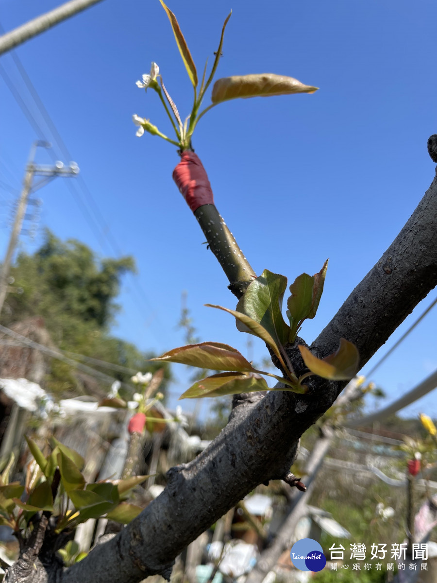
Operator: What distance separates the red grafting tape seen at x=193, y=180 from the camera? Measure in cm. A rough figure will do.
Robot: approximately 28 centimeters
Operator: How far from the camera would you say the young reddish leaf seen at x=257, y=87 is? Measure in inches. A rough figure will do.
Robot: approximately 11 inches
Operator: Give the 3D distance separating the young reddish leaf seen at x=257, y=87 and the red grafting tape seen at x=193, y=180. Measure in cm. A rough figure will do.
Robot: approximately 7 centimeters
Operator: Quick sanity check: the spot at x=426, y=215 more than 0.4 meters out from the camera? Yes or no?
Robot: no
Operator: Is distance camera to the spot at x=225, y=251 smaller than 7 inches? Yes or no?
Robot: no
